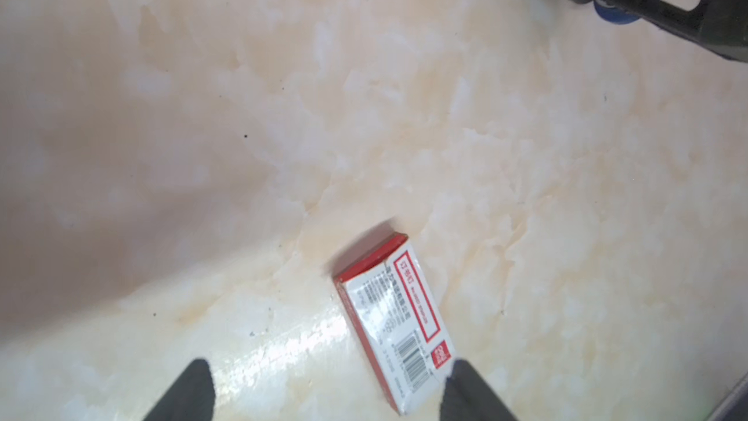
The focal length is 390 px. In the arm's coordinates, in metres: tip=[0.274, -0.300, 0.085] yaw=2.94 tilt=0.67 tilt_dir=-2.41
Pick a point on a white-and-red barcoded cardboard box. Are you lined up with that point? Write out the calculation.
White-and-red barcoded cardboard box: pixel (392, 324)
Where the gripper would land if it went straight down: (245, 299)
Error right in the picture: about 0.064 m
Error up in the picture: about -0.015 m
Picture right, in the arm's axes = (cos(yaw), sin(yaw)) = (cos(2.94), sin(2.94)) = (-0.980, 0.200)
Picture up, in the arm's axes = (-sin(yaw), cos(yaw)) = (-0.200, -0.980)
Move = error right * picture right + error up * picture up = 0.064 * (-0.980, 0.200) + (-0.015) * (-0.200, -0.980) = (-0.060, 0.028) m
Goal = tip + move = (0.274, -0.300) + (-0.060, 0.028) = (0.214, -0.272) m
Distance to move = sqrt((-0.060)^2 + 0.028^2) = 0.066 m
Lined up (within 0.02 m)? 0.066 >= 0.02, so no
